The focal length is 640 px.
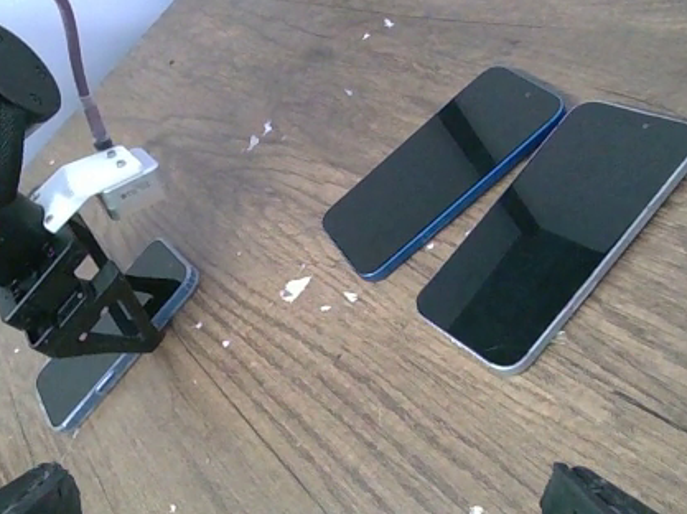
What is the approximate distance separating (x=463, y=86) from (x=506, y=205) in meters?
0.115

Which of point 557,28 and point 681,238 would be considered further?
point 557,28

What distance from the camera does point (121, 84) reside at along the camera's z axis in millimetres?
720

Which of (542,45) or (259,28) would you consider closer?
(542,45)

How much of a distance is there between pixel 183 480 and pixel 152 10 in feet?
2.164

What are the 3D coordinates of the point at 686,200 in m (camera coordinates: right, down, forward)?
(0.155, -0.026, 0.302)

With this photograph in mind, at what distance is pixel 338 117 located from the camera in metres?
0.472

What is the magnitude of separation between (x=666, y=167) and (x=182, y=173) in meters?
0.375

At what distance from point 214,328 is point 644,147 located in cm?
26.8

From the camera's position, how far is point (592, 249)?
30.2cm

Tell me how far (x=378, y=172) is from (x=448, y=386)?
153mm

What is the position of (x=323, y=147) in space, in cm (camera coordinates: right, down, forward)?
(-1.5, -7.8, 46.2)

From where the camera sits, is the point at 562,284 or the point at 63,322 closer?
the point at 562,284

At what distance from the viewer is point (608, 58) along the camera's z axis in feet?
1.222

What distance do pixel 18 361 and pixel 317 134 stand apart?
1.022 feet

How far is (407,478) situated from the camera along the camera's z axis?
294mm

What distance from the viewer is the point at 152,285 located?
1.471ft

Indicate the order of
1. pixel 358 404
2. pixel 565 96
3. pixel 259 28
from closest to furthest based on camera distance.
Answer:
1. pixel 358 404
2. pixel 565 96
3. pixel 259 28

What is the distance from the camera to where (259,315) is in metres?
0.402

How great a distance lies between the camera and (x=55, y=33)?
0.761 meters

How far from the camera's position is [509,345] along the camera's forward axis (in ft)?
0.977

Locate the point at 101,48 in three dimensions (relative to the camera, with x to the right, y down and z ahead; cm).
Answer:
(-30.6, -26.3, 79.8)

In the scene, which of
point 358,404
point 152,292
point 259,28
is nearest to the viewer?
point 358,404
